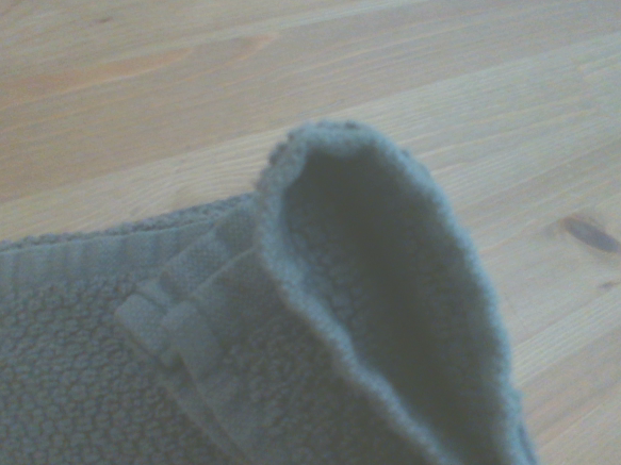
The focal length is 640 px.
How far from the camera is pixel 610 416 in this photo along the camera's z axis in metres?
0.33

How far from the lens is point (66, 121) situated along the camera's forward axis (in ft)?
0.85

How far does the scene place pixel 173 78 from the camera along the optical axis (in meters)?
0.28

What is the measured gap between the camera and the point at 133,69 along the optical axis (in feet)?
0.91

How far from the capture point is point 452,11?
14.37 inches

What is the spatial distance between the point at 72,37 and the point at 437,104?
0.18 metres

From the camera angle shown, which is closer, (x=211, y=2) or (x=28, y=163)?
(x=28, y=163)

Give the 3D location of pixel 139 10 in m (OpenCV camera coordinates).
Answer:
(-0.075, -0.098, 0.286)

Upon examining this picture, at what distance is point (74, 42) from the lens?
0.27 metres

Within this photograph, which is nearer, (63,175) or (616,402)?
(63,175)

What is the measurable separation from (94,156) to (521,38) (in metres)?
0.26

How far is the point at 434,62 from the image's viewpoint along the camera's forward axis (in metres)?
0.35

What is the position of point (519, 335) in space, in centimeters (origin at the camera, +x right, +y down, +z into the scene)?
(10.3, 5.1, 31.9)

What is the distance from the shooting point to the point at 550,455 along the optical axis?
1.003 feet

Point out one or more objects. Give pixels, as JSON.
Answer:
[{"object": "towel", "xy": [340, 333]}]

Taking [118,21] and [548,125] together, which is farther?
[548,125]

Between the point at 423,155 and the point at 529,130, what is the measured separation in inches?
3.05

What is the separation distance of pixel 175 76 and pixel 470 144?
156mm
